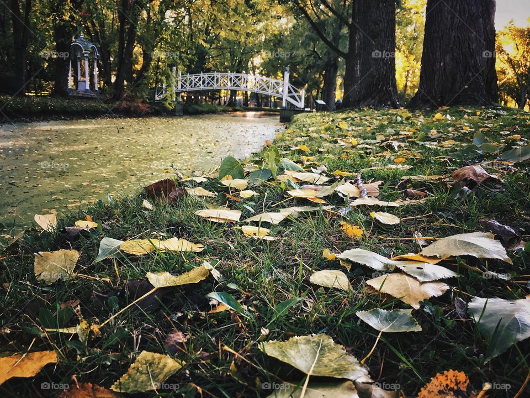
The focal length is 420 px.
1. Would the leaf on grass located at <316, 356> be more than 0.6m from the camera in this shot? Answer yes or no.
no
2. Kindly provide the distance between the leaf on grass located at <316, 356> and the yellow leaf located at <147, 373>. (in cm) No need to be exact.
My estimate is 13cm.
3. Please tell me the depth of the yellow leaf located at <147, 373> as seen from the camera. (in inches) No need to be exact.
That's 13in.
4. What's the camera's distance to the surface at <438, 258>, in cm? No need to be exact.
Somewhere near 35cm.
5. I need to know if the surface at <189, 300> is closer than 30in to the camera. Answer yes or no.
yes
